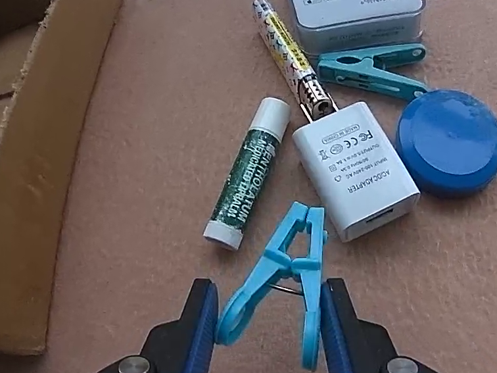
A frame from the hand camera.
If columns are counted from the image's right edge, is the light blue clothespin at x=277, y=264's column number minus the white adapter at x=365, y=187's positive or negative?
positive
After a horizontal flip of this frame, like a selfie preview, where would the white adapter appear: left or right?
left
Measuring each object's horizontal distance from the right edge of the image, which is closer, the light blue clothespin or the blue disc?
the blue disc
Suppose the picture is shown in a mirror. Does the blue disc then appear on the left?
yes
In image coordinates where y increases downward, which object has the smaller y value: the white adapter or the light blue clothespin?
the white adapter
